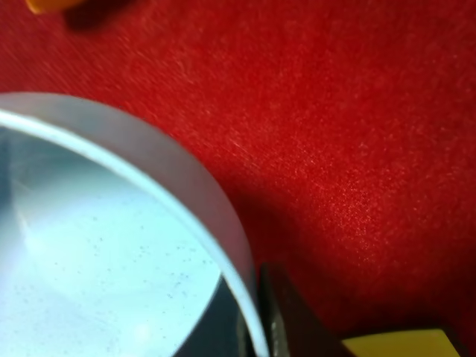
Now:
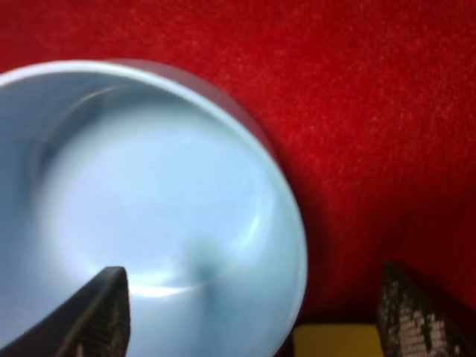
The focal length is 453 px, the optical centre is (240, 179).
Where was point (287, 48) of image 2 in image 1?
[279, 102]
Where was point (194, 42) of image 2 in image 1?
[206, 111]
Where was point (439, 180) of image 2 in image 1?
[430, 187]
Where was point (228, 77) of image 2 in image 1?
[236, 132]
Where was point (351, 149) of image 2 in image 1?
[348, 173]
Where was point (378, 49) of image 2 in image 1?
[351, 90]
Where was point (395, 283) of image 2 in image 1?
on the gripper
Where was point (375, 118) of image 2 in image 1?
[361, 145]
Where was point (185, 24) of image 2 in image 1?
[196, 99]
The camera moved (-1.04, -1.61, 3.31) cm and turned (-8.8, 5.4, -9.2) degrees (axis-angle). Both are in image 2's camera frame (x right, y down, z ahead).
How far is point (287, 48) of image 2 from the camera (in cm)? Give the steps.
Match in image 1: (279, 102)
Lens distortion: small
Without the rotation = (279, 102) rotated by (8.8, -5.4, 9.2) degrees = (255, 33)
Disparity in x = 255 - 287 = -32 px
Pixels from centre = 255 - 240 = 15 px
Depth = (focal length · move right - pixels from centre · move ahead) / disparity = (453 · (-1.04) - 15 · 3.31) / (-32) = (-471.12 - 49.65) / (-32) = -520.77 / (-32) = 16.3 cm
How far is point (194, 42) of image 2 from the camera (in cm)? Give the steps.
Match in image 1: (206, 111)
Lens distortion: small
Without the rotation = (206, 111) rotated by (8.8, -5.4, 9.2) degrees = (178, 28)
Disparity in x = 178 - 194 = -16 px
Pixels from centre = 178 - 240 = -62 px
Depth = (focal length · move right - pixels from centre · move ahead) / disparity = (453 · (-1.04) - (-62) · 3.31) / (-16) = (-471.12 - (-205.22)) / (-16) = -265.9 / (-16) = 16.6 cm
